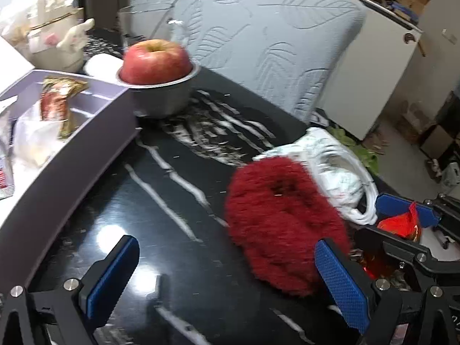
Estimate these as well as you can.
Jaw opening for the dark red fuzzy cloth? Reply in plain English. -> Something like 2.4 in.
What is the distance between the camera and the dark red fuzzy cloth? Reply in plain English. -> Estimated at 4.9 in.
